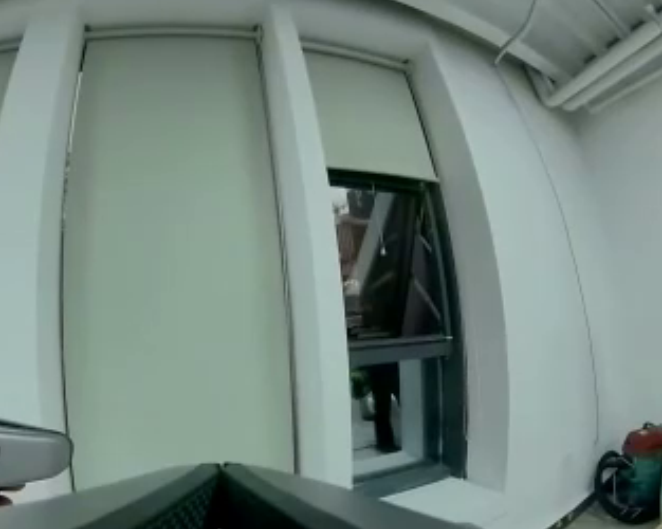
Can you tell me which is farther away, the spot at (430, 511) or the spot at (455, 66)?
spot at (455, 66)
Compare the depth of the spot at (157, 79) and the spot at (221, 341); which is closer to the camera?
spot at (221, 341)
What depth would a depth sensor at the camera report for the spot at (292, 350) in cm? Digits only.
107.8
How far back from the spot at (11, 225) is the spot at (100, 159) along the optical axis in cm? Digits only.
30.7
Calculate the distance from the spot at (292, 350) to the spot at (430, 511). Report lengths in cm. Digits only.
88.0
